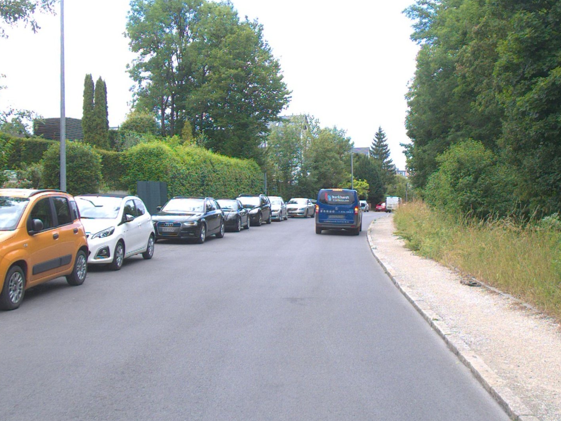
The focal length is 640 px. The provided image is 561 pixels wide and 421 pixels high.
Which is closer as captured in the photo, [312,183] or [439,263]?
[439,263]

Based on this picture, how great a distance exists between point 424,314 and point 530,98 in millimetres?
9636

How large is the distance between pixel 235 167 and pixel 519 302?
33.5 meters

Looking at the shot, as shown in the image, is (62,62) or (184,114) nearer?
(62,62)

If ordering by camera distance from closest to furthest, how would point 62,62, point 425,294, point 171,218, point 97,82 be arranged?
point 425,294 < point 62,62 < point 171,218 < point 97,82

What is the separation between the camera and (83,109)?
32.9 m

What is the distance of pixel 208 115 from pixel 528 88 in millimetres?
36290

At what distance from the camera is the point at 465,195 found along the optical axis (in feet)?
70.5

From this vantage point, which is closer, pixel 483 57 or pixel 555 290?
pixel 555 290

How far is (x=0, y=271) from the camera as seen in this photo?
325 inches

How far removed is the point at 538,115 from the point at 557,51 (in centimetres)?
164

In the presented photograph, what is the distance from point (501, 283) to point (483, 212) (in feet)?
40.7

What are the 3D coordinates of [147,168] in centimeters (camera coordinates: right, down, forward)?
(-589, -178, 2853)

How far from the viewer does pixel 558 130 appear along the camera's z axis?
15894mm

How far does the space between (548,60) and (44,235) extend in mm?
12989

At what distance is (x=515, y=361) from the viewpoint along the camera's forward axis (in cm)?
571

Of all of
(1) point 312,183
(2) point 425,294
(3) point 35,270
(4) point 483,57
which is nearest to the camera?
(3) point 35,270

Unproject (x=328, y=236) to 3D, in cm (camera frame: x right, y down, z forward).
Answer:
(194, 102, 2583)

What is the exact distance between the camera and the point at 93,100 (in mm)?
32876

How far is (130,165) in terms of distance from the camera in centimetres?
2891

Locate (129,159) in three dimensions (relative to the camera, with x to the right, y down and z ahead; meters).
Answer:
(-6.80, -2.19, 28.98)

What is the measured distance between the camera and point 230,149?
157 feet

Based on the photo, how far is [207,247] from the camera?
62.5ft
